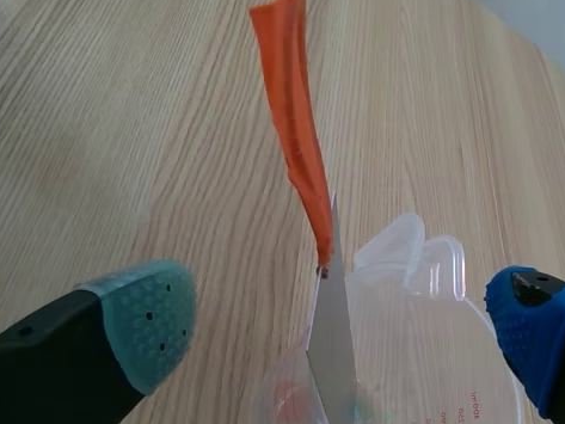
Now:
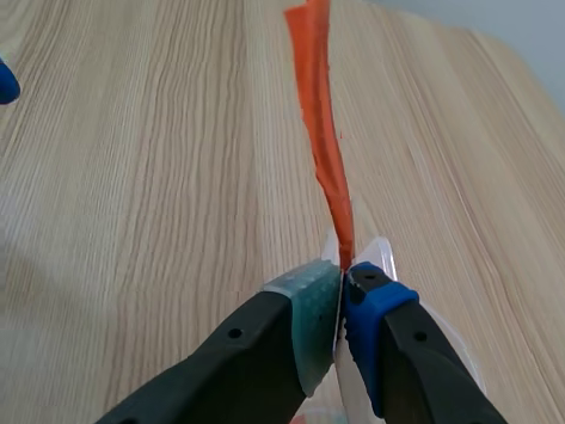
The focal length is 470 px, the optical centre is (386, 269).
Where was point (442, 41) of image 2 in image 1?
[512, 50]
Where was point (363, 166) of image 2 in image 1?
[417, 150]
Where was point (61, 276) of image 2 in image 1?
[99, 163]
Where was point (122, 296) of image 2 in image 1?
[158, 205]
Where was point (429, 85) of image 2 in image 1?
[491, 90]
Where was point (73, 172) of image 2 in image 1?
[134, 54]
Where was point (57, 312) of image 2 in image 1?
[88, 201]
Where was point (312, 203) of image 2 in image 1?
[362, 171]
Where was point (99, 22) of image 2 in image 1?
out of view
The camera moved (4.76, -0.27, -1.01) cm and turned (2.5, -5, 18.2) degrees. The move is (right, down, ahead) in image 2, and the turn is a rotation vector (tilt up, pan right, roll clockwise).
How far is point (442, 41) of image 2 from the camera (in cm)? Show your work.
In image 1: (512, 50)
Lens distortion: small
Corrected for the turn = (512, 50) rotated by (-2.5, 5, -18.2) degrees = (481, 35)
Disparity in x = 481 − 442 = 39 px
Pixels from centre = 481 − 386 = 95 px
Depth = (focal length × move right − pixels from centre × move ahead) ÷ disparity = (470 × 4.76 − 95 × (-1.01)) ÷ 39 = (2237.2 − (-95.95)) ÷ 39 = 2333.15 ÷ 39 = 59.8 cm
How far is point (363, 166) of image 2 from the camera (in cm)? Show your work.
In image 1: (417, 150)
Lens distortion: small
Corrected for the turn = (417, 150) rotated by (-2.5, 5, -18.2) degrees = (422, 160)
Disparity in x = 422 − 363 = 59 px
Pixels from centre = 422 − 386 = 36 px
Depth = (focal length × move right − pixels from centre × move ahead) ÷ disparity = (470 × 4.76 − 36 × (-1.01)) ÷ 59 = (2237.2 − (-36.36)) ÷ 59 = 2273.56 ÷ 59 = 38.5 cm
